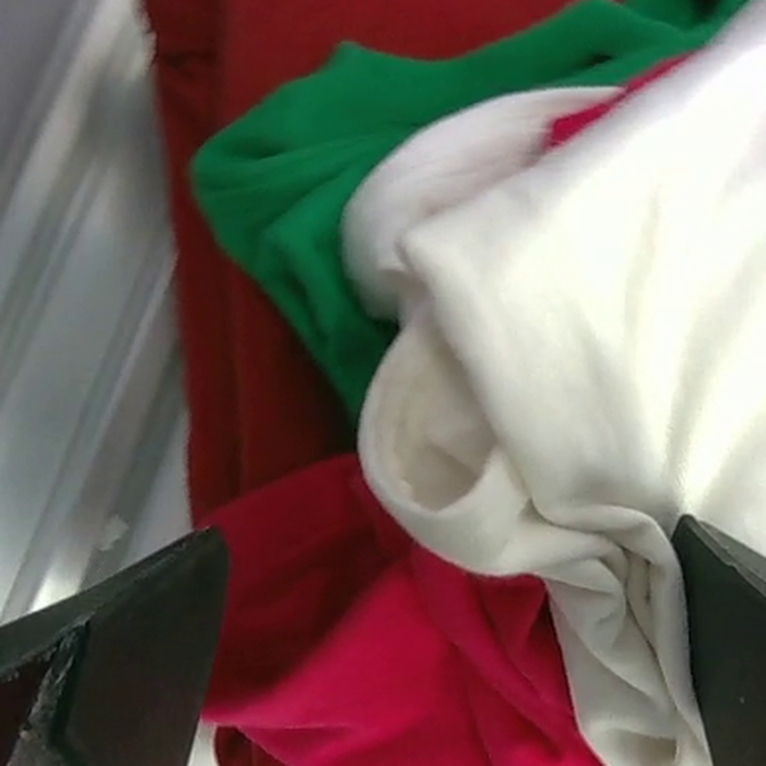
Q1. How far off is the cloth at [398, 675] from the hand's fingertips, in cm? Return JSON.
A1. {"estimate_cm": 2.7}

